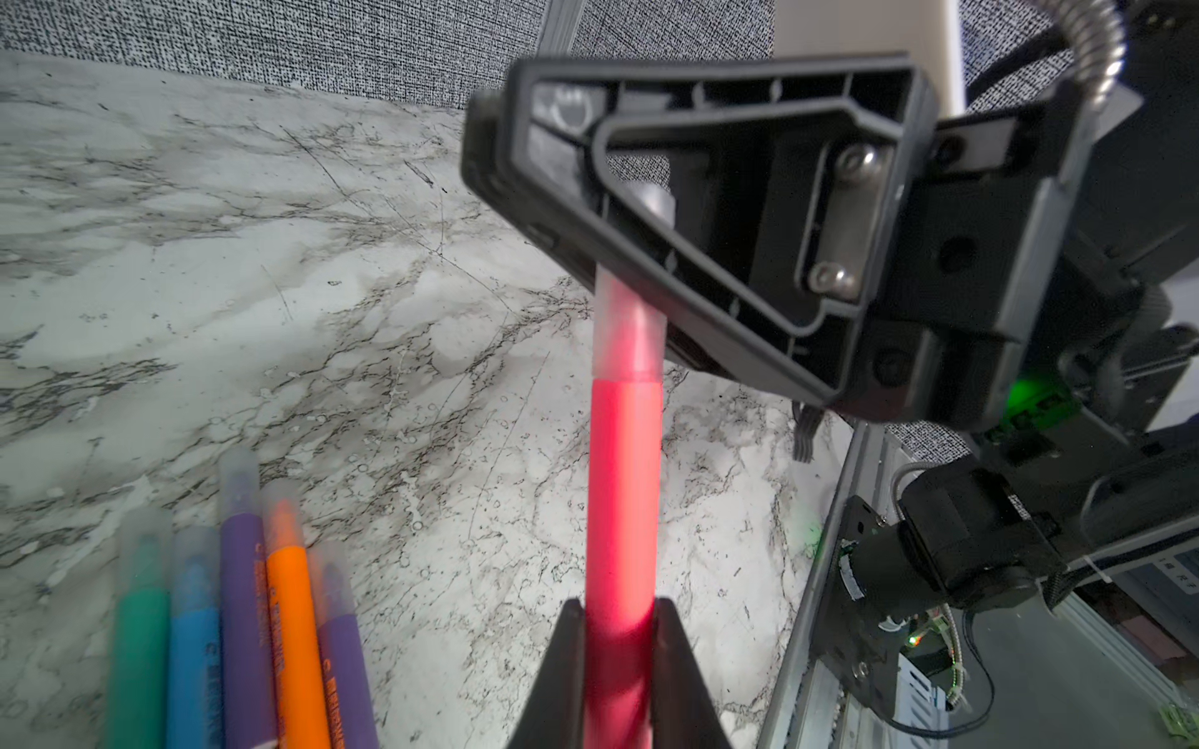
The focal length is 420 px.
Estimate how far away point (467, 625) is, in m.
0.224
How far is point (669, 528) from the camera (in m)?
0.325
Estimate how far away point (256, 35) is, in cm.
44.0
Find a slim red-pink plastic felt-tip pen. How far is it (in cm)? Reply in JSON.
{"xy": [622, 485], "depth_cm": 8.4}
